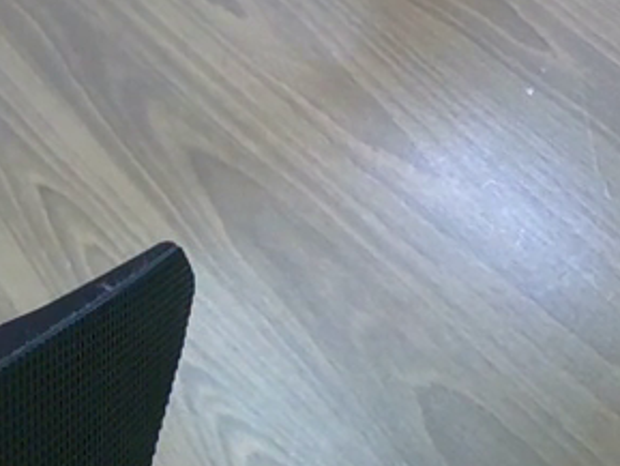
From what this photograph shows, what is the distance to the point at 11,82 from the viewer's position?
1.539ft

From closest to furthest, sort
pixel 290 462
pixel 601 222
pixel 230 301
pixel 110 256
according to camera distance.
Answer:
pixel 601 222 < pixel 290 462 < pixel 230 301 < pixel 110 256

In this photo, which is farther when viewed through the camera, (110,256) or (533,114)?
(110,256)

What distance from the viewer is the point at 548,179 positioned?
1.094ft

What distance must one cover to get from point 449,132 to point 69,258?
0.626 feet

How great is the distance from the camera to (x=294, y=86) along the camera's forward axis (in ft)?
1.297

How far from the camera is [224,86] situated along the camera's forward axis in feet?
1.351

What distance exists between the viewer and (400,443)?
33.5cm

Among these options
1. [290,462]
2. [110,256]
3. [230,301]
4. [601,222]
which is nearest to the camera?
[601,222]

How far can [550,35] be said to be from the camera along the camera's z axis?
34.7cm

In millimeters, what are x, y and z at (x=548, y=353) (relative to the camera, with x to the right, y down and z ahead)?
(91, 46, 318)

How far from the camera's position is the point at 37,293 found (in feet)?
1.400

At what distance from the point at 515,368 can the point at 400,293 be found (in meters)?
0.057

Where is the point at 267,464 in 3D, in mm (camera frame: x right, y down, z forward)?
(-16, 92, 356)

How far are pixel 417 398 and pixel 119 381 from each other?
8.75 inches

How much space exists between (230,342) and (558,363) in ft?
0.463

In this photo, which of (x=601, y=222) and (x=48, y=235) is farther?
(x=48, y=235)

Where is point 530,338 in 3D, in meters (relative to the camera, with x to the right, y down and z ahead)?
(0.085, 0.041, 0.322)

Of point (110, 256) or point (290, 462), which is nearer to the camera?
point (290, 462)

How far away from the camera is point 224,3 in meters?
0.424

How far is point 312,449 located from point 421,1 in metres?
0.200

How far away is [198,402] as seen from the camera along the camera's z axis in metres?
0.376

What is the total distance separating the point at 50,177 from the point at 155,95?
66 millimetres
